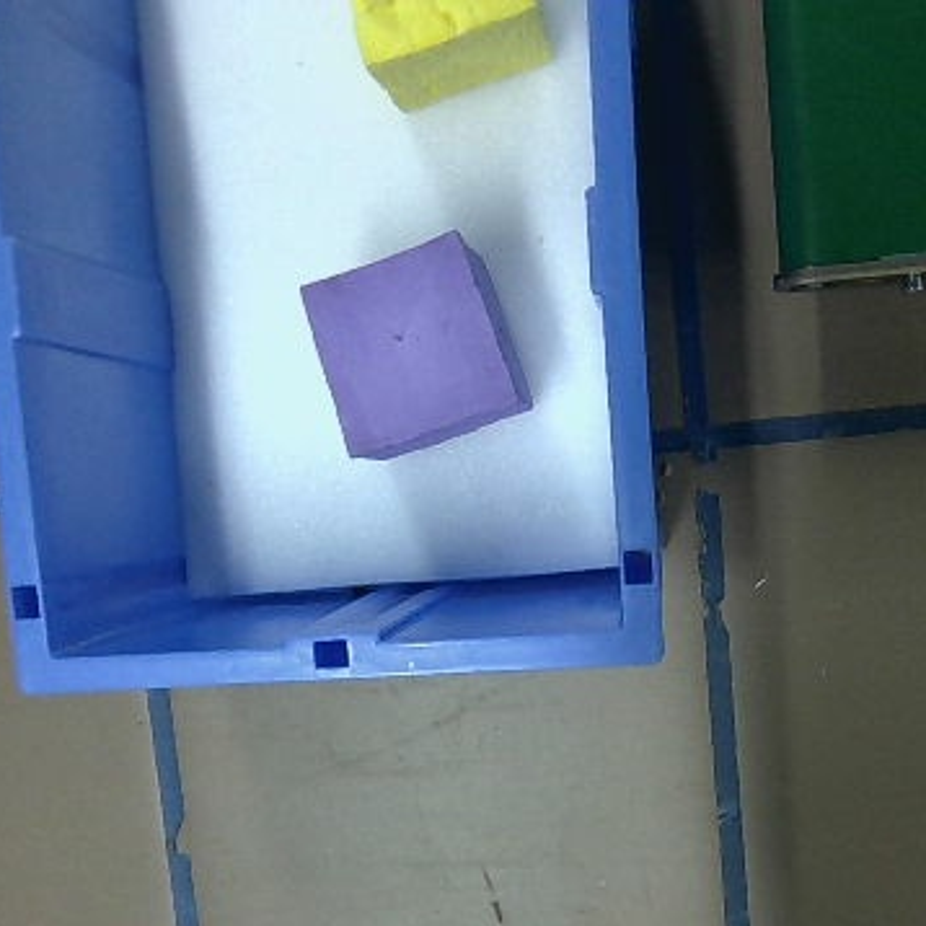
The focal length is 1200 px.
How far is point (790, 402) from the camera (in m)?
0.476
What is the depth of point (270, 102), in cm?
44.8
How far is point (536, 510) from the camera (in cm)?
45.7
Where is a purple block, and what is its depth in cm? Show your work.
Location: (417, 350)
Edge pixels: (382, 258), (445, 439)
Size in pixels = sqrt((445 - 382)**2 + (439 - 258)**2) = 192 px
Actual size ~ 6.2 cm
Distance = focal length * actual size / size in pixels = 1200 * 6.2 / 192 = 38.8 cm
